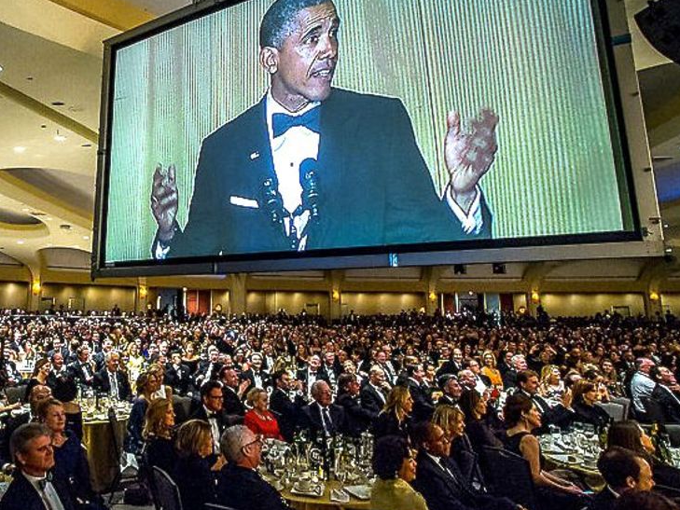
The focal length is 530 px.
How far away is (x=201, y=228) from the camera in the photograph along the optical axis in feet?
11.8

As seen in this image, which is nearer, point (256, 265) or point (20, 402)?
point (256, 265)

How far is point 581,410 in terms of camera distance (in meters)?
7.06

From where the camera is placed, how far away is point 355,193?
3.11 metres

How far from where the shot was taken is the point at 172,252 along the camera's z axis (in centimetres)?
371

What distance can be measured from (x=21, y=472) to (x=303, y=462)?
2.23 metres

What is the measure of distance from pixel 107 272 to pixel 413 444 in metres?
2.73

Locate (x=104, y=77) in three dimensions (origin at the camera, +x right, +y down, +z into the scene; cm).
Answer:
(-203, -153, 422)

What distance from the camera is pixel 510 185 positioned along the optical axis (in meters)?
2.72

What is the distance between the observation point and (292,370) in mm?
12353

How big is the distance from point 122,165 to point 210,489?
2570mm

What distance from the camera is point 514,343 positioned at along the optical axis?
19.2 meters

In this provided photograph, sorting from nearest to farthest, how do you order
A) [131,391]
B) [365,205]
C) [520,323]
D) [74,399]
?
1. [365,205]
2. [74,399]
3. [131,391]
4. [520,323]

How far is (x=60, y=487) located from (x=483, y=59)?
4013mm

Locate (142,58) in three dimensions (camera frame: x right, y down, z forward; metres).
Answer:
(-1.65, -1.64, 4.10)

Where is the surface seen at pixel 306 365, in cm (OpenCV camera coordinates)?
(-84, 251, 1219)

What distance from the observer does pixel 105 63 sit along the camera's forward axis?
424 cm

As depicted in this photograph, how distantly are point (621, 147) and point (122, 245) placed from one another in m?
3.30

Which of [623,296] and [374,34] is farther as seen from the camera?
[623,296]

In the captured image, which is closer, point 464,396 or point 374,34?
point 374,34

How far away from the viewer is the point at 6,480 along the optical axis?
3.76m

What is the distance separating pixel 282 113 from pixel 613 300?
139ft

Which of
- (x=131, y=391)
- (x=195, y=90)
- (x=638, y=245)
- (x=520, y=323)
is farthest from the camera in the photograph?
(x=520, y=323)
